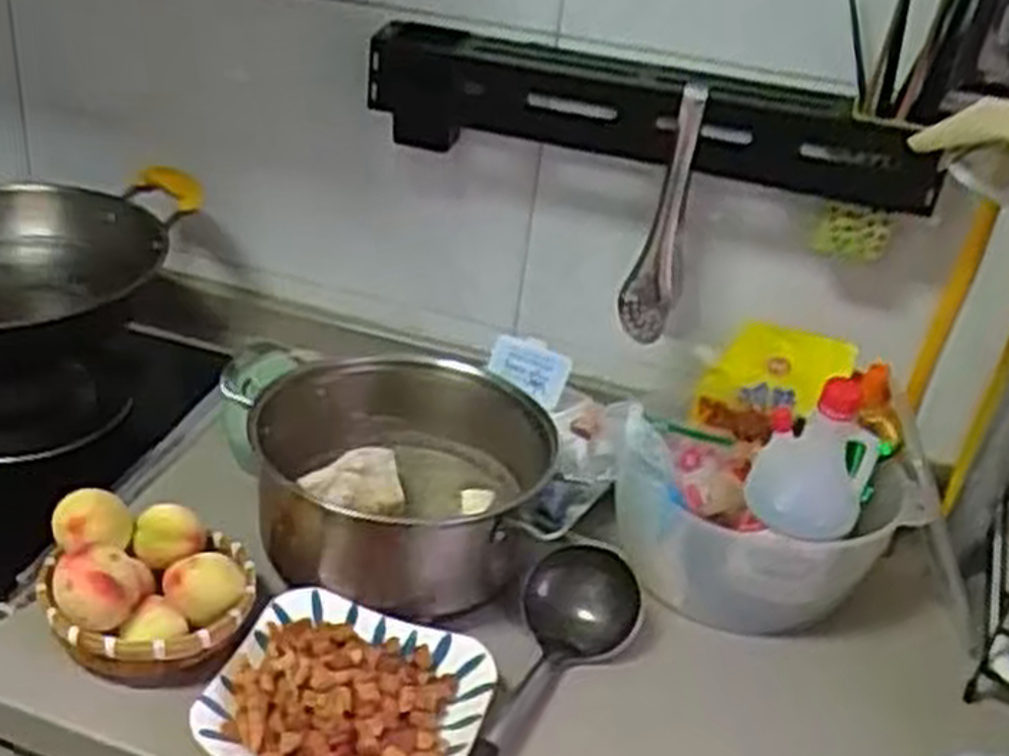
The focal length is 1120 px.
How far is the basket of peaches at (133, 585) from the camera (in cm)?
85.1
